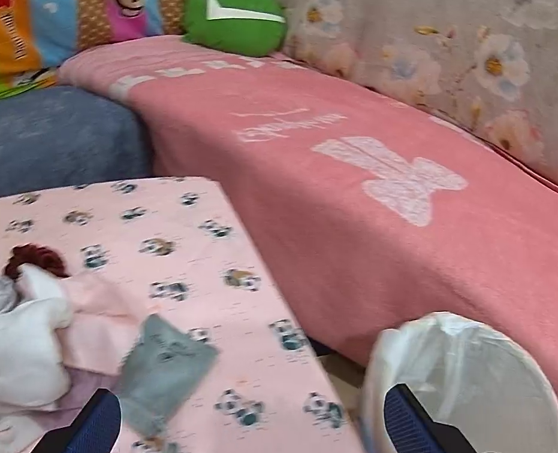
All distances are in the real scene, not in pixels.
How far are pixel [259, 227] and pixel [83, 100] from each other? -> 0.555 metres
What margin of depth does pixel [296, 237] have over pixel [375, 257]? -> 0.074 metres
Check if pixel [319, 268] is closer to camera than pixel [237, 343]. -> no
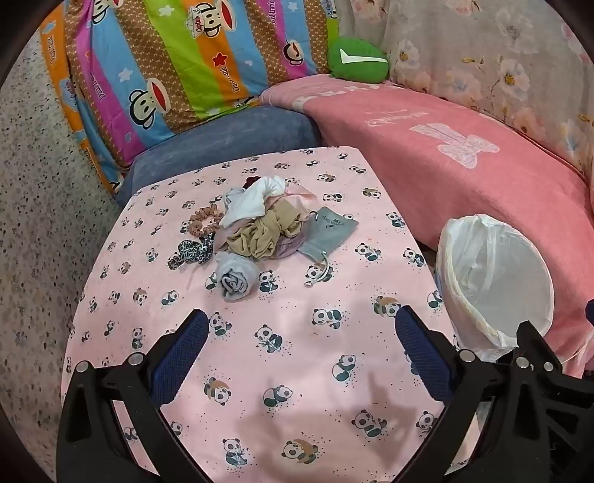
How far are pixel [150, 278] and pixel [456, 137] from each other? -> 0.783 metres
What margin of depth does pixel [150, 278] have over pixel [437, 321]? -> 0.092 metres
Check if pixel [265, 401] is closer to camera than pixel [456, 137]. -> yes
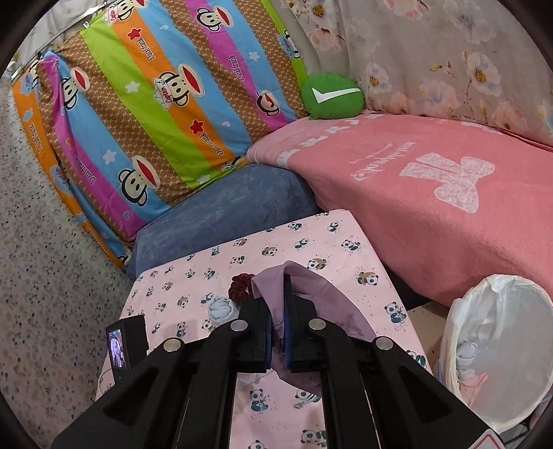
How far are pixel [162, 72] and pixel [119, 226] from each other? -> 0.706 metres
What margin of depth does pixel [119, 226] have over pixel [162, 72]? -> 0.176 metres
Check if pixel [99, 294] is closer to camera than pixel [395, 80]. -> yes
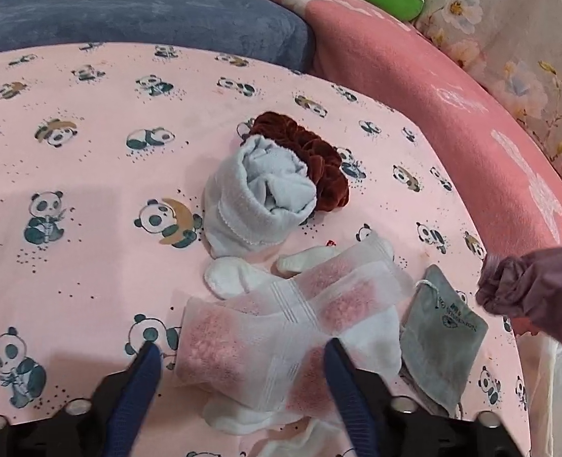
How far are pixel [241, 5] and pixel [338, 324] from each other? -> 0.617 metres
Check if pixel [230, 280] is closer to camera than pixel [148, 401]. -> no
